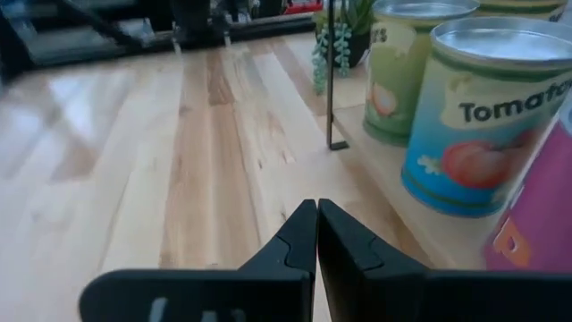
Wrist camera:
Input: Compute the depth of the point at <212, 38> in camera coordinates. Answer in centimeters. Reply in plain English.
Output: The point at <212, 38> lies at roughly 64.5 cm from the camera.
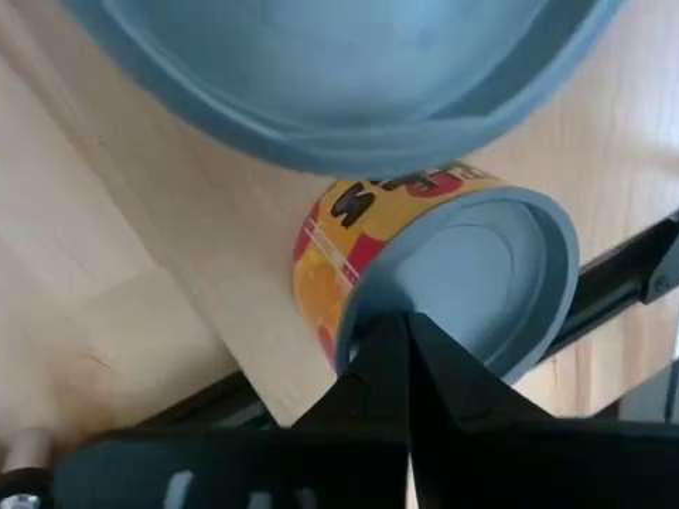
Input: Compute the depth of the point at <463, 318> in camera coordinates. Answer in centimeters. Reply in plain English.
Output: The point at <463, 318> lies at roughly 12.5 cm from the camera.
